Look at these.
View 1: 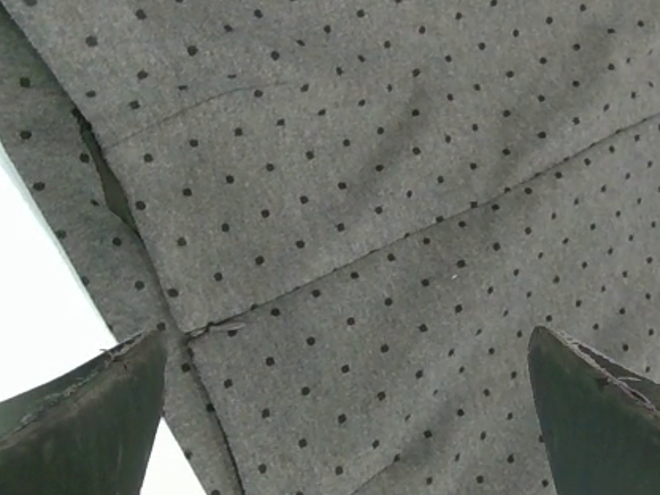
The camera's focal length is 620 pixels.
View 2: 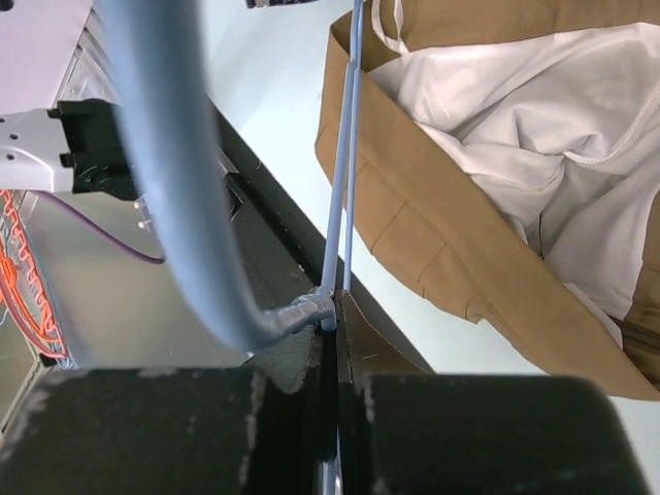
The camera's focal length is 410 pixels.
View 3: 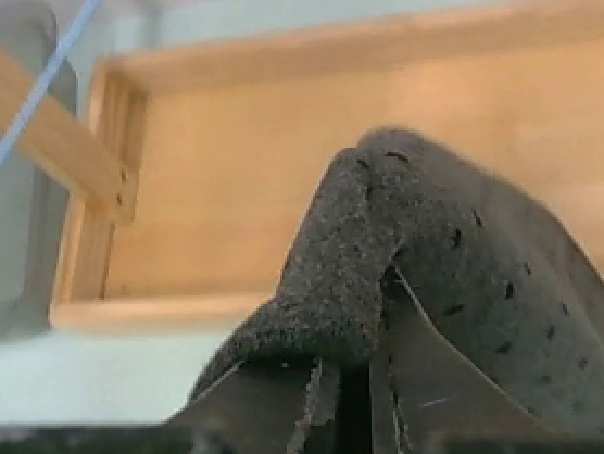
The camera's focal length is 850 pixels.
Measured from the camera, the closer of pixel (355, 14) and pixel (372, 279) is pixel (372, 279).
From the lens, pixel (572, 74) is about six hundred forty-eight millimetres away.
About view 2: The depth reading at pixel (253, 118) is four hundred forty-eight millimetres.
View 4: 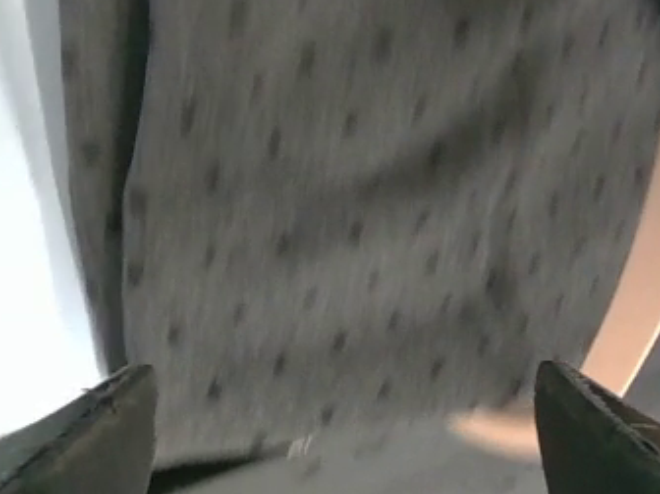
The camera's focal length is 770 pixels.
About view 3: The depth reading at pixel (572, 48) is six hundred fifty-five millimetres.
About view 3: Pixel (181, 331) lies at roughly six hundred seventy-six millimetres from the camera.
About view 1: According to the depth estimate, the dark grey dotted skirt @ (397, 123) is three hundred twenty millimetres from the camera.
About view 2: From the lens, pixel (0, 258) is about seven hundred sixty-eight millimetres away.
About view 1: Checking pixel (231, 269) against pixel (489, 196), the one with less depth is pixel (231, 269).
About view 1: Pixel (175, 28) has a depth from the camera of two hundred forty-two millimetres.
